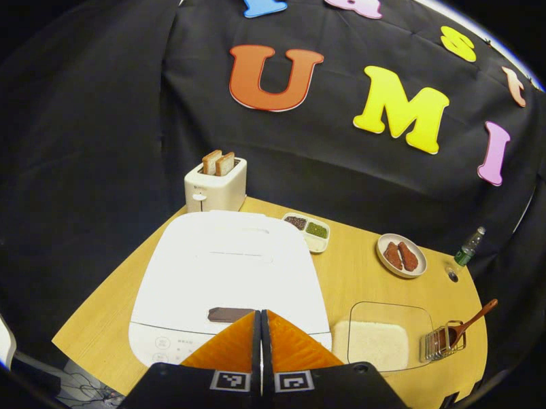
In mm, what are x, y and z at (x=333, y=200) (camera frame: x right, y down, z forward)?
(221, -17, 770)

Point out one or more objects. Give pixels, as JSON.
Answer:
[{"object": "clear rice container", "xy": [382, 336]}, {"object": "chopstick holder", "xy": [442, 344]}]

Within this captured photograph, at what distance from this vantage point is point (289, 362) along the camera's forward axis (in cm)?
7.6

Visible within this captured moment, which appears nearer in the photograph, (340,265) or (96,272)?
(340,265)

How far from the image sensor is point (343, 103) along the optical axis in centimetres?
61.8

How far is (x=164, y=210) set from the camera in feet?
2.792

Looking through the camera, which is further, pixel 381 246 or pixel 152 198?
pixel 152 198

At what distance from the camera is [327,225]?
642mm

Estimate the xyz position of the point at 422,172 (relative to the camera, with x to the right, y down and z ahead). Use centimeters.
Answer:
(54.3, -14.4, 64.7)

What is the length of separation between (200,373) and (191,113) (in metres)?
0.826

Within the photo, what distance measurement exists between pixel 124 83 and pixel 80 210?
0.492 meters

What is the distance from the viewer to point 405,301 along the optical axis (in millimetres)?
422

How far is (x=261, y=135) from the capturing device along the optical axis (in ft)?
2.336

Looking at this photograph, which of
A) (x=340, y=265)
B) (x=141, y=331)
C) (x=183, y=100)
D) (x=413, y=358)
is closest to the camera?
(x=141, y=331)

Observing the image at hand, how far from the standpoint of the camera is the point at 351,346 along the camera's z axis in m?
0.304

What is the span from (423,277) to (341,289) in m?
0.311

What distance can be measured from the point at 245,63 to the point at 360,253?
78.0 cm

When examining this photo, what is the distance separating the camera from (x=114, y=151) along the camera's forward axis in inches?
21.97
